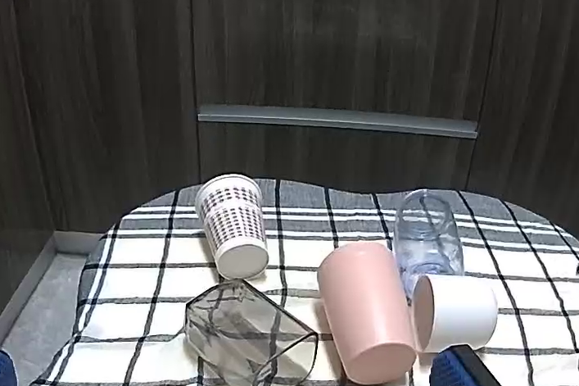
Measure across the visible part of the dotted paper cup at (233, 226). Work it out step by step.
Physical size: about 6.0 cm
Opposite edges: (203, 231), (263, 223)
Apparent size = sqrt((263 - 203)^2 + (231 - 223)^2) = 61 px
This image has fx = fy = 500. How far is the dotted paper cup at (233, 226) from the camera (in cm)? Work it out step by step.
Distance from the camera = focal length * physical size / apparent size = 500 * 6.0 / 61 = 49.2 cm
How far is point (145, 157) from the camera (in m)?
1.10
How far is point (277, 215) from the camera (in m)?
0.59
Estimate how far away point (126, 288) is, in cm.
48.6
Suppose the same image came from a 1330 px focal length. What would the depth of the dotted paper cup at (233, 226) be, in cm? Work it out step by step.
Distance from the camera = focal length * physical size / apparent size = 1330 * 6.0 / 61 = 130.8 cm
